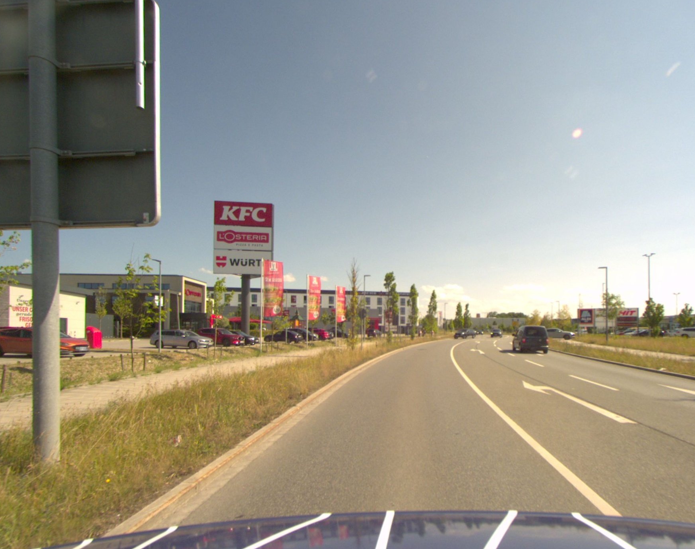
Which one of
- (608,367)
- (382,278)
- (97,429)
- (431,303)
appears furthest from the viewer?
(431,303)

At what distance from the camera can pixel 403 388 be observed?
9630 mm

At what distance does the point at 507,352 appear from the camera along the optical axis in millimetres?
22164

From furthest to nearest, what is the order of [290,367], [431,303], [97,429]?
[431,303]
[290,367]
[97,429]

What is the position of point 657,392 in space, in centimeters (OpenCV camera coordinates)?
(821, 305, 831)

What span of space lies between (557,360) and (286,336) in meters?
28.8

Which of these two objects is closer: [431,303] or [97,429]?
[97,429]

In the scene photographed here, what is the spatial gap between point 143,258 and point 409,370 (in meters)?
12.1

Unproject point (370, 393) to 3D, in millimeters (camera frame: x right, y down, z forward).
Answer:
(605, 3086, 9030)

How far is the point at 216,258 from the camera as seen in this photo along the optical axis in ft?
180

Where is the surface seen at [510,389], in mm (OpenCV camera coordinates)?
(4422, 3059, 8991)

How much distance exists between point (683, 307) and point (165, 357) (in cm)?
8499

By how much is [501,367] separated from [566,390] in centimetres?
554

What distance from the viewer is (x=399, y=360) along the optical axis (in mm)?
18545

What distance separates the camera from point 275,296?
87.0 feet

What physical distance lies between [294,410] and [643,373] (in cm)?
1338

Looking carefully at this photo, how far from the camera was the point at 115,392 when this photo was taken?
30.4ft

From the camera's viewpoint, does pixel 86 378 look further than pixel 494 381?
Yes

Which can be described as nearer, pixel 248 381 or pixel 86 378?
pixel 248 381

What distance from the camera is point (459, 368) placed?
13.8 metres

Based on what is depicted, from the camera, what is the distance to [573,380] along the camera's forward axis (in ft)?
34.1

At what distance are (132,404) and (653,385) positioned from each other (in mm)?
13237

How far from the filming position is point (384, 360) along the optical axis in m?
18.2
